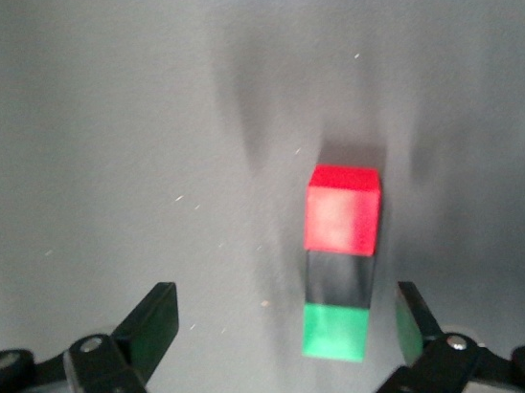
Operator: In the real world, how wide is the green cube seen at (333, 328)? (in centimeters) Leave out the unit.
Robot: 3.2
Operator: Need depth of the green cube seen at (333, 328) from the camera. (in centimeters) Leave out the unit.
Robot: 19.1
Operator: Quick one: is the red cube seen at (344, 194) under 8 centimetres wide?
Robot: Yes
